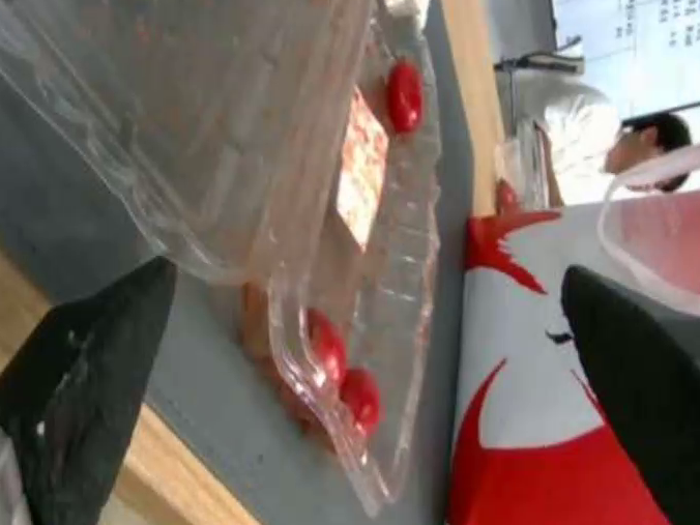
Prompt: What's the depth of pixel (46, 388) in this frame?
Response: Roughly 0.073 meters.

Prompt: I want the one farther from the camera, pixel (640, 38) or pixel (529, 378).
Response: Looks like pixel (640, 38).

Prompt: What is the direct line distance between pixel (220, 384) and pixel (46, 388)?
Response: I'd say 0.076 meters.

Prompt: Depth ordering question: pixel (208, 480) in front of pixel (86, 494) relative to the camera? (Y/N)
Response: N

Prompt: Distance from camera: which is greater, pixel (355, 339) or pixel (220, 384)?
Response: pixel (355, 339)

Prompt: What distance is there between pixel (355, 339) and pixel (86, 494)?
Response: 0.131 meters or so.

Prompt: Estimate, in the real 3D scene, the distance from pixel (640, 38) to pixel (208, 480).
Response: Looks like 3.365 meters.

